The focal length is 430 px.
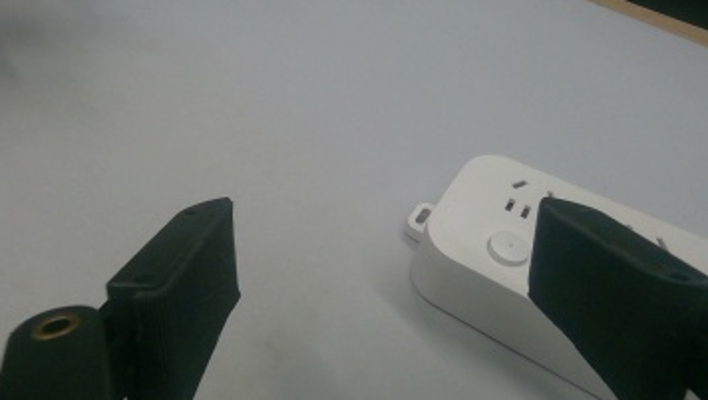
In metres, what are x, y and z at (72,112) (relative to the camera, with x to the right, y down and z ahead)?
(-0.161, -0.050, 0.239)

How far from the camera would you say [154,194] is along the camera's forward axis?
20.2 centimetres

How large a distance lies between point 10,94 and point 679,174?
0.386 metres

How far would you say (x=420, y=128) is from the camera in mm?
253

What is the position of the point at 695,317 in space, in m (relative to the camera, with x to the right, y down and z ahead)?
(0.052, 0.018, 0.067)

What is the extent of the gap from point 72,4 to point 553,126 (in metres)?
0.367

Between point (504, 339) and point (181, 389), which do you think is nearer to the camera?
point (181, 389)

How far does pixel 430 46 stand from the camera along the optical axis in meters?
0.322

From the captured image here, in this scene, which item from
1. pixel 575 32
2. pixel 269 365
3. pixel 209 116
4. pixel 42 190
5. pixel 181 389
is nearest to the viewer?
pixel 181 389

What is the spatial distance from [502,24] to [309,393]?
12.77 inches

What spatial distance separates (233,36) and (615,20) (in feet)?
1.053

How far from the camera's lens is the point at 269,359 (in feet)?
0.503

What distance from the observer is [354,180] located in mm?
219

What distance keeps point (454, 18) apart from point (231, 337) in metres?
0.310

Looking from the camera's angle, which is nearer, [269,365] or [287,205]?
[269,365]

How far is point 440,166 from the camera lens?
232 millimetres

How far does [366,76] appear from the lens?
0.288 meters

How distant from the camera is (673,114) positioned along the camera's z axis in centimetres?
28.5

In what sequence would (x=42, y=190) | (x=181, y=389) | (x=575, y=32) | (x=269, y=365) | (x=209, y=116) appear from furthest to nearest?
(x=575, y=32), (x=209, y=116), (x=42, y=190), (x=269, y=365), (x=181, y=389)

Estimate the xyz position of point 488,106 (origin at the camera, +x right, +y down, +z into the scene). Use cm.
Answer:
(8.4, -5.8, 27.3)

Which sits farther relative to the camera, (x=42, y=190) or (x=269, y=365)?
(x=42, y=190)

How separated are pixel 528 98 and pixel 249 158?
0.182 metres

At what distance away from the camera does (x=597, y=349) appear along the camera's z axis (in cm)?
8.0
